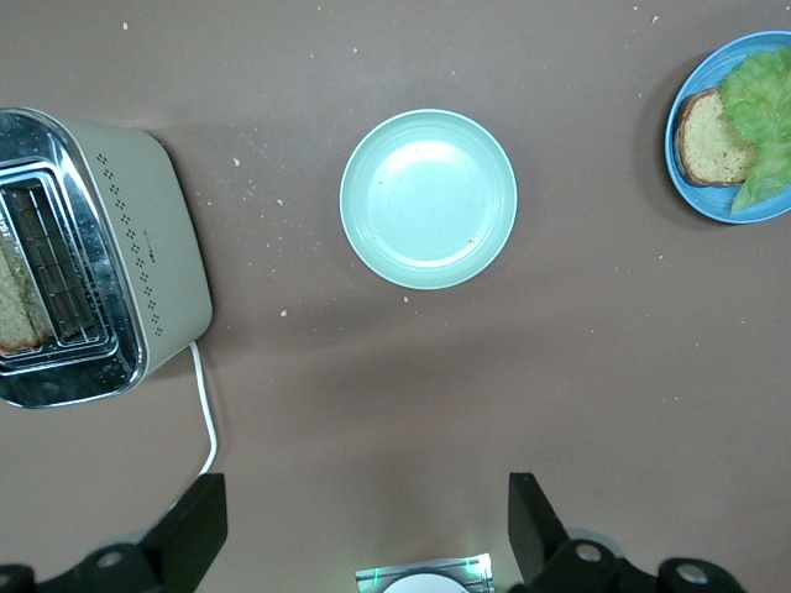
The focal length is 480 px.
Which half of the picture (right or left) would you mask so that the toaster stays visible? Right
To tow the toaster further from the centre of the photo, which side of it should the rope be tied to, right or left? Left
